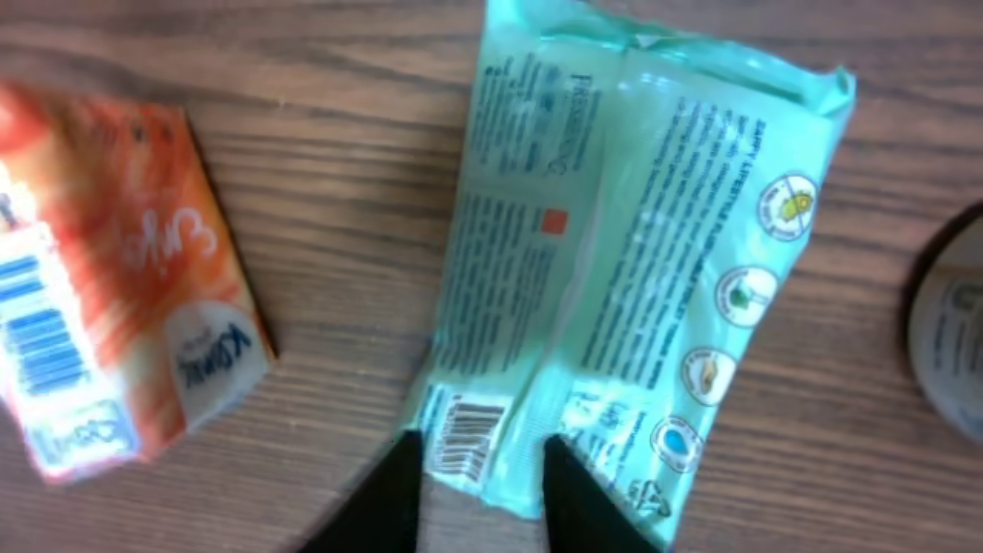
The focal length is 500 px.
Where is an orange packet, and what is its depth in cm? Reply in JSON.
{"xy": [134, 343], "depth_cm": 9.8}
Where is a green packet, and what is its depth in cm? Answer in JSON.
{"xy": [653, 135], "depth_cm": 9.5}
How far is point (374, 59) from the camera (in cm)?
12.3
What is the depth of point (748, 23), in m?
0.11
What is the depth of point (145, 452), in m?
0.10
